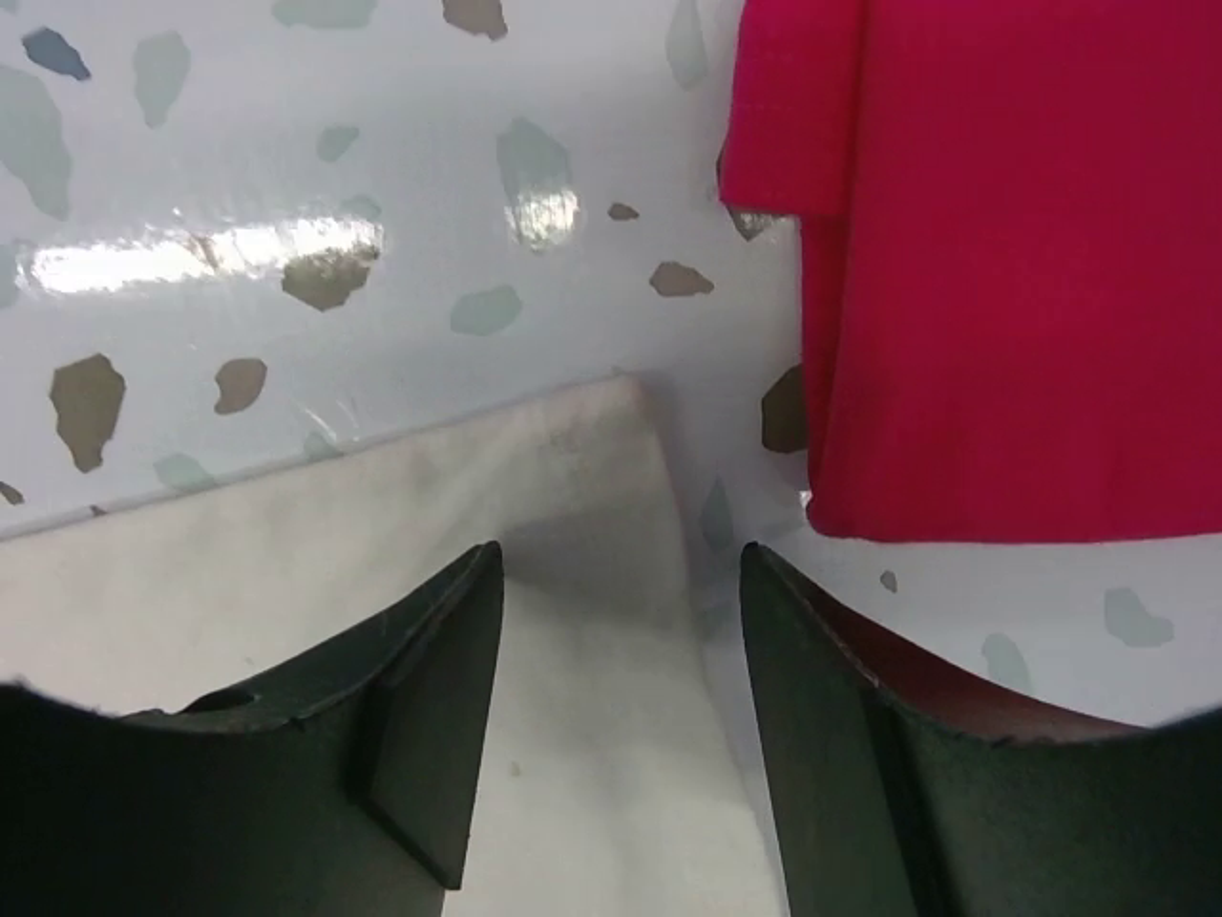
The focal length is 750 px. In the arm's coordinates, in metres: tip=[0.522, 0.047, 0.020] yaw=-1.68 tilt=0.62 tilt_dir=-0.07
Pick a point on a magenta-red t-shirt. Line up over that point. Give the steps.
Magenta-red t-shirt: pixel (999, 167)
Where the gripper would land: (620, 551)
Gap right in the image: about 0.055 m
Gap up in the image: about 0.069 m
Image right, in the arm's axes = (cos(yaw), sin(yaw)) = (cos(-1.68), sin(-1.68)) = (-0.109, -0.994)
Image up, in the arm's axes = (-sin(yaw), cos(yaw)) = (0.994, -0.109)
Move = gap right * image right + gap up * image up = 0.055 * (-0.109, -0.994) + 0.069 * (0.994, -0.109) = (0.063, -0.062) m
Goal = tip + move = (0.522, 0.047) + (0.063, -0.062) = (0.585, -0.015) m
Distance to move = sqrt(0.063^2 + (-0.062)^2) = 0.088 m
Lined up before moving (within 0.02 m)? 0.088 >= 0.02, so no
